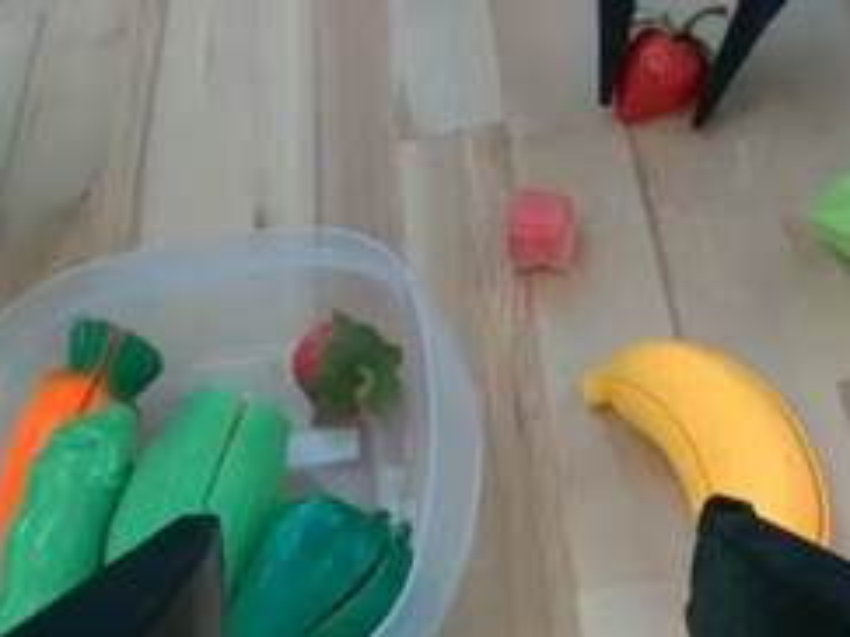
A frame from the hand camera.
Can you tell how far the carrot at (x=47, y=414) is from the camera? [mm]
367 millimetres
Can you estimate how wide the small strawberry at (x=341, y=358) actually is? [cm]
3.4 centimetres
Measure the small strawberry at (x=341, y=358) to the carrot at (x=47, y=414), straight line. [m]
0.097 metres
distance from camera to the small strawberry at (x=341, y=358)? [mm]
359 millimetres
